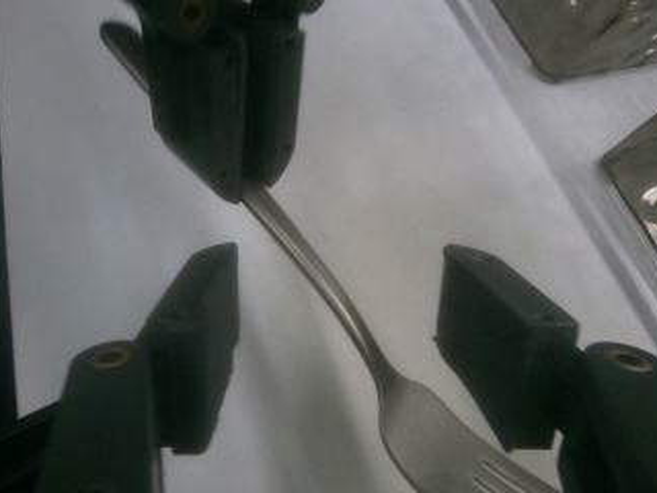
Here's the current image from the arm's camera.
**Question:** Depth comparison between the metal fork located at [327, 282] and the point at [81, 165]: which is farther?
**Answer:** the point at [81, 165]

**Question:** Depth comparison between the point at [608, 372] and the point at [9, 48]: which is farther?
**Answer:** the point at [9, 48]

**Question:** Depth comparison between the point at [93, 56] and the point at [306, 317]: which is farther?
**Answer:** the point at [93, 56]

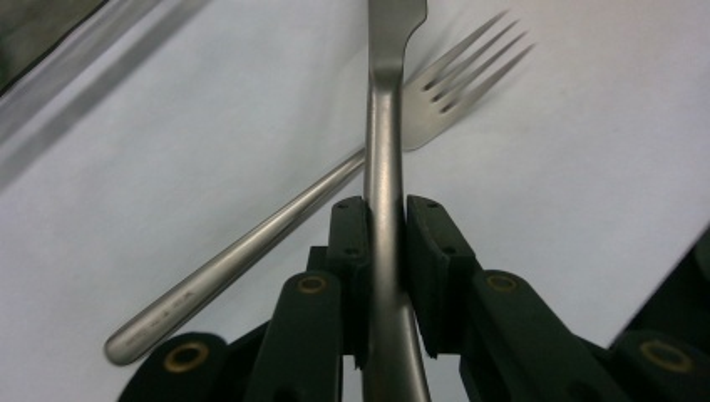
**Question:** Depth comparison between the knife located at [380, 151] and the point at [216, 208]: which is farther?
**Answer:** the point at [216, 208]

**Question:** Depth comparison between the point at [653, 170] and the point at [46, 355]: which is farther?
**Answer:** the point at [653, 170]

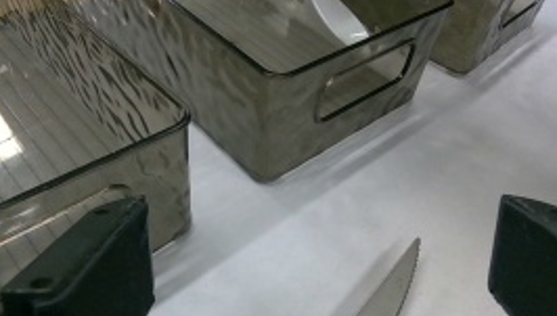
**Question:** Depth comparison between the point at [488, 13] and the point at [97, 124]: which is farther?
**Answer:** the point at [488, 13]

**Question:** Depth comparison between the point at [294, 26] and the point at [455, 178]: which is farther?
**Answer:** the point at [294, 26]

